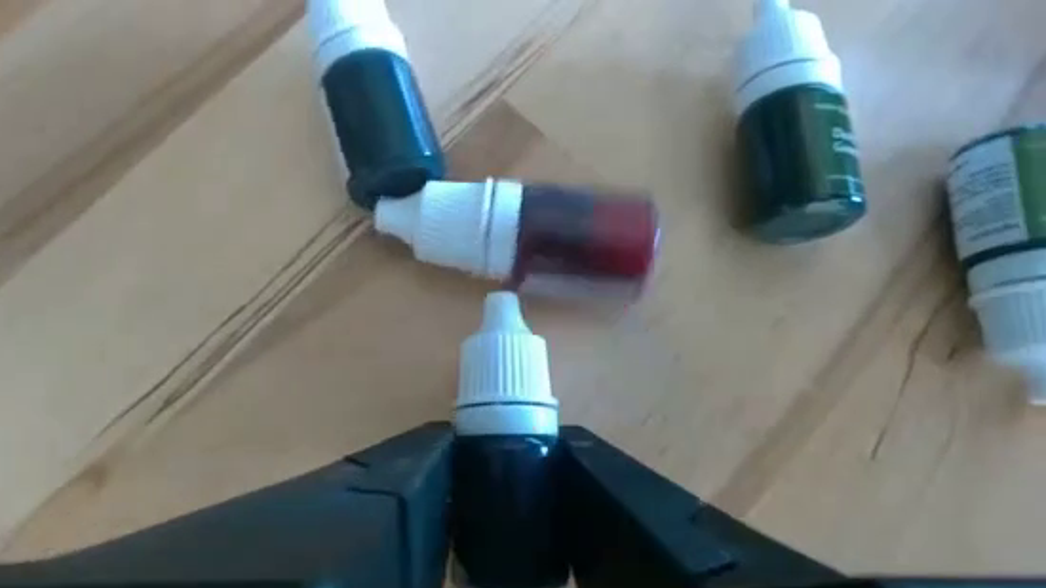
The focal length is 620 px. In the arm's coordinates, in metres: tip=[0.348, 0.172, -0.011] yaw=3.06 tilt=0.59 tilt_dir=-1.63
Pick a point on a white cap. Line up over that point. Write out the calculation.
White cap: pixel (506, 377)
Where the gripper would land: (513, 446)
Error right in the picture ≈ -0.003 m
Error up in the picture ≈ 0.009 m
Picture right, in the arm's axes = (cos(yaw), sin(yaw)) = (cos(3.06), sin(3.06)) = (-0.997, 0.082)
Picture up, in the arm's axes = (-sin(yaw), cos(yaw)) = (-0.082, -0.997)
Move = error right × picture right + error up × picture up = -0.003 × (-0.997, 0.082) + 0.009 × (-0.082, -0.997) = (0.002, -0.009) m
New position = tip + move = (0.348, 0.172) + (0.002, -0.009) = (0.350, 0.163) m
Length of the move = √(0.002² + (-0.009)²) = 0.009 m
Lined up before the move (within 0.02 m)? 0.009 < 0.02, so yes
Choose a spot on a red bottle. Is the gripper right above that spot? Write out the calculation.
Red bottle: pixel (565, 233)
Where the gripper would land: (513, 446)
Error right in the picture ≈ 0.008 m
Error up in the picture ≈ 0.034 m
Picture right, in the arm's axes = (cos(yaw), sin(yaw)) = (cos(3.06), sin(3.06)) = (-0.997, 0.082)
Picture up, in the arm's axes = (-sin(yaw), cos(yaw)) = (-0.082, -0.997)
Move = error right × picture right + error up × picture up = 0.008 × (-0.997, 0.082) + 0.034 × (-0.082, -0.997) = (-0.011, -0.033) m
New position = tip + move = (0.348, 0.172) + (-0.011, -0.033) = (0.337, 0.139) m
Length of the move = √((-0.011)² + (-0.033)²) = 0.035 m
Lined up (within 0.02 m)? 0.035 ≥ 0.02, so no
